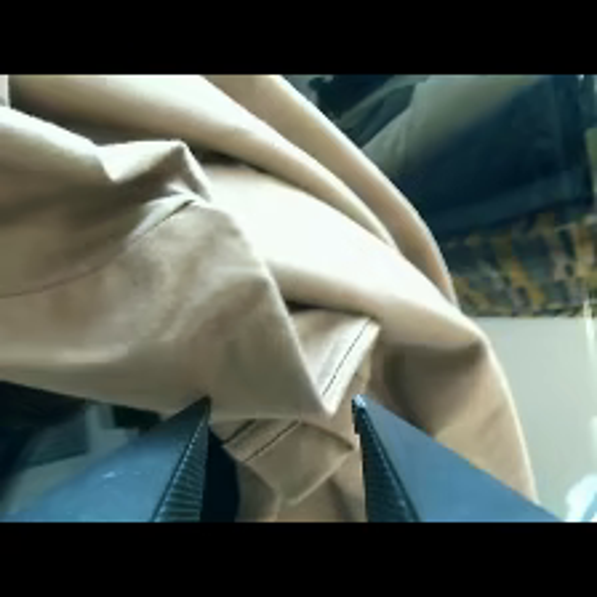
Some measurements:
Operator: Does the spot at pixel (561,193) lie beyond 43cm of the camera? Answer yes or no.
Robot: Yes.
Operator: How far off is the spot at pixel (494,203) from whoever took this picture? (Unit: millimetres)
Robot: The depth is 946mm.
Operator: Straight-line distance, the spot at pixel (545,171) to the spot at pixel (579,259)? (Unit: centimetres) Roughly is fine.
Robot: I get 19cm.
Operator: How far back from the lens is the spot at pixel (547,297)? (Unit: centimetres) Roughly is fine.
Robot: Looks like 121cm.
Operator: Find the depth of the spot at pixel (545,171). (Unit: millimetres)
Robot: Estimated at 861mm.
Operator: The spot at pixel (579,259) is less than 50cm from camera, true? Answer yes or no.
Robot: No.
